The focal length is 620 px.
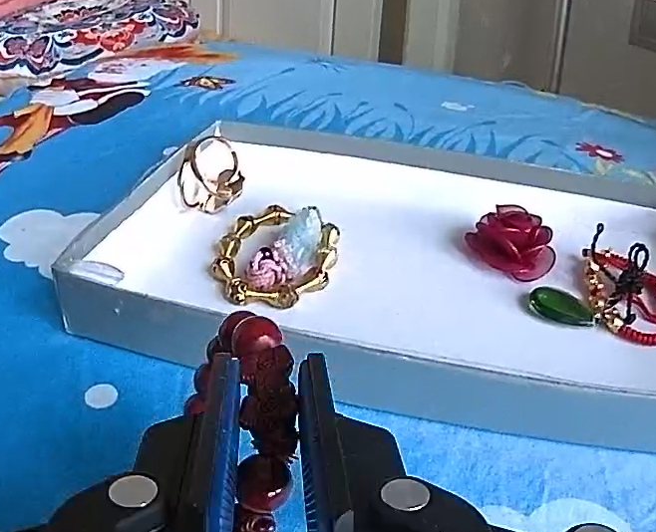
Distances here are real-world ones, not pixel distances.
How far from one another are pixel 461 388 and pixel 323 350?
0.158ft

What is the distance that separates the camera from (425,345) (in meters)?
0.25

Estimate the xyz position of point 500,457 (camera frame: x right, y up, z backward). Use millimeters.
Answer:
(61, -67, -203)

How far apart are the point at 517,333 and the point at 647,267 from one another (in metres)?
0.11

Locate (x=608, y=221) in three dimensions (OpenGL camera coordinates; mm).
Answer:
(160, 23, -324)

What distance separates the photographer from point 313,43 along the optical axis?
39.15 inches

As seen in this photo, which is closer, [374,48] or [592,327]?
[592,327]

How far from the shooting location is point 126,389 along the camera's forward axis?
219 millimetres

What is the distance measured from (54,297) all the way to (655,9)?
839 mm

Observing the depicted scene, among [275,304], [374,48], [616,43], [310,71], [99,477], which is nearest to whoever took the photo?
[99,477]

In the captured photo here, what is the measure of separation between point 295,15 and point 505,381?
3.031ft

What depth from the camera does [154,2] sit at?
85.3 centimetres

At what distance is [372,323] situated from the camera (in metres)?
0.26

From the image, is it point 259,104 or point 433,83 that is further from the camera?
point 433,83

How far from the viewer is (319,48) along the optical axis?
0.99 meters

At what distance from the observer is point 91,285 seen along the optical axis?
218 millimetres

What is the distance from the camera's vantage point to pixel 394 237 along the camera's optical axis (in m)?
0.31

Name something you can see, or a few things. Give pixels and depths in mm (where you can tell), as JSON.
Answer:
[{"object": "charm", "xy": [278, 253], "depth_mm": 267}, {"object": "dark red bead bracelet", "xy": [254, 415]}, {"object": "grey tray", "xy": [423, 365], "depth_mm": 198}, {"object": "gold ring", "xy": [207, 169]}, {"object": "green stone", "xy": [557, 307], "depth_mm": 259}, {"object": "red cord bracelet", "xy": [631, 294]}]
